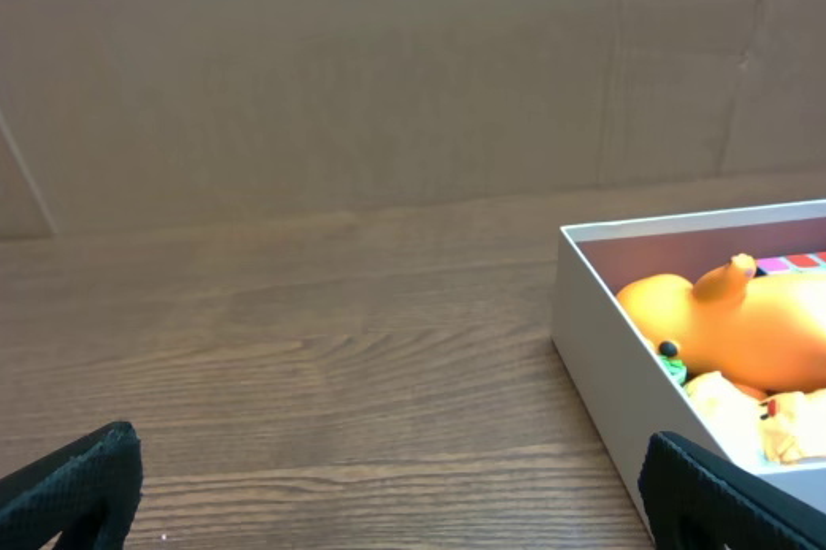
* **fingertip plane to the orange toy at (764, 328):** 15.3 centimeters
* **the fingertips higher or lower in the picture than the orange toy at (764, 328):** lower
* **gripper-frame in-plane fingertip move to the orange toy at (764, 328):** 19.2 centimeters to the right and 7.3 centimeters down
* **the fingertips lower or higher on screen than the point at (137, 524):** higher
